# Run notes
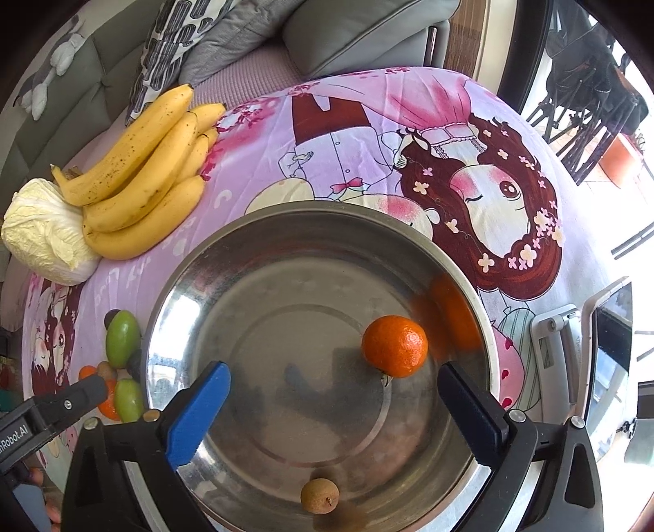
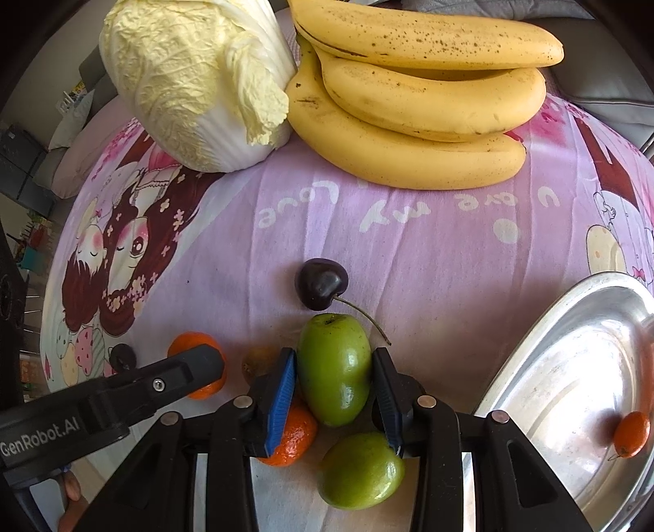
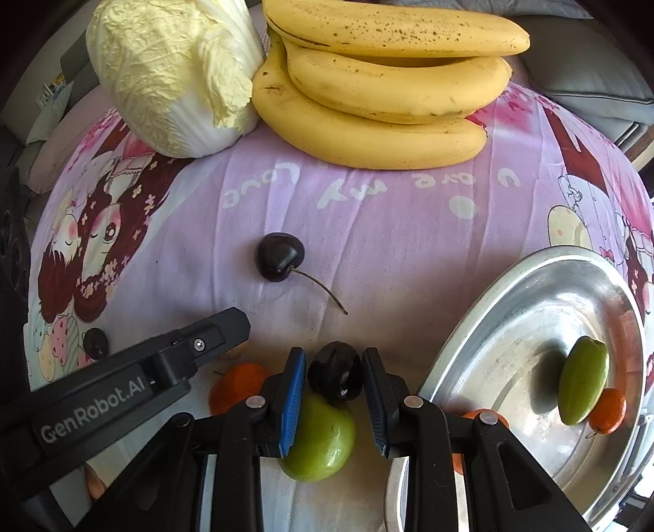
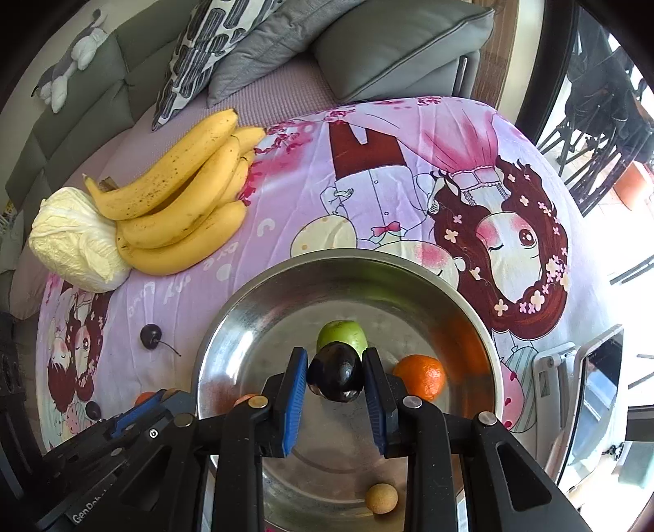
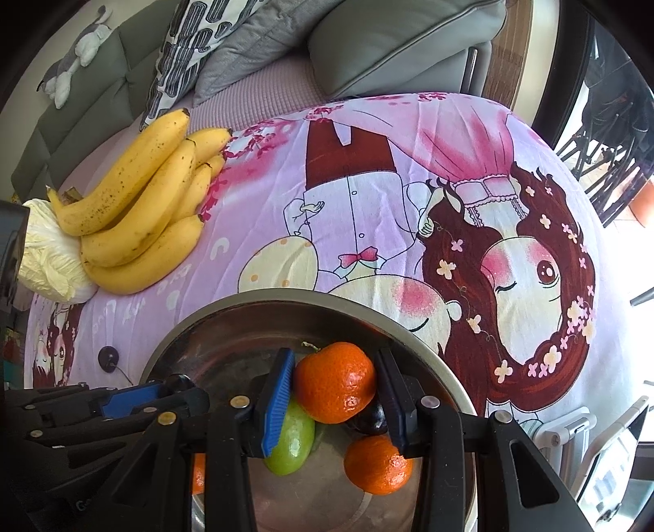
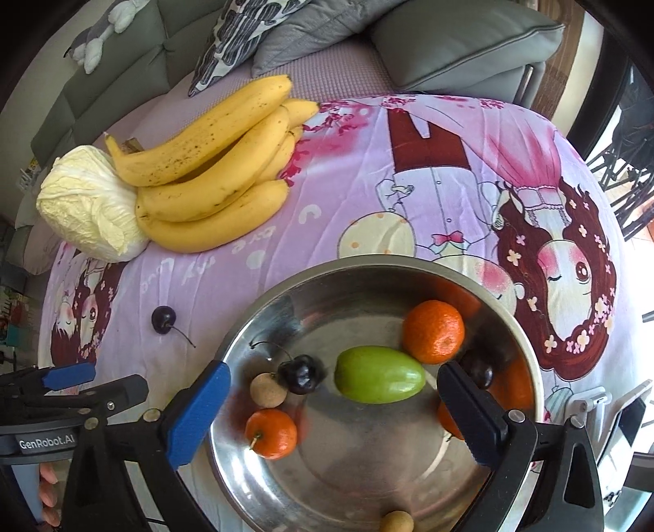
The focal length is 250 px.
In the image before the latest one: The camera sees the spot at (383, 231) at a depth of 17.3 cm.
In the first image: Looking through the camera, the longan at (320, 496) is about 11.2 cm away.
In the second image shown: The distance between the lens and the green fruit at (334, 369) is 10.3 cm.
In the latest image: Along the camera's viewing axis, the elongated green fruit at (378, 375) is 13.6 cm out.
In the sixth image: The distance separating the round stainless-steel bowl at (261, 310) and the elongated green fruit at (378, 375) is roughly 8.5 cm.
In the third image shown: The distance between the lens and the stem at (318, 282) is 13.6 cm.
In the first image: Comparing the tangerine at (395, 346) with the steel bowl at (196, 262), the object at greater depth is the steel bowl.
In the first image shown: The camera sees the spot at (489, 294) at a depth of 14.8 cm.
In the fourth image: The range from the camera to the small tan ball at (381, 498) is 13.2 cm.
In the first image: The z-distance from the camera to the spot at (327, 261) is 17.4 cm.
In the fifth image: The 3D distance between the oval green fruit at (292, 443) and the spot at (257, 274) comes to 11.6 cm.
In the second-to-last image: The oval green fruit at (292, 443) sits 11.2 cm from the camera.
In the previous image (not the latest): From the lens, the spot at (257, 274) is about 17.6 cm away.
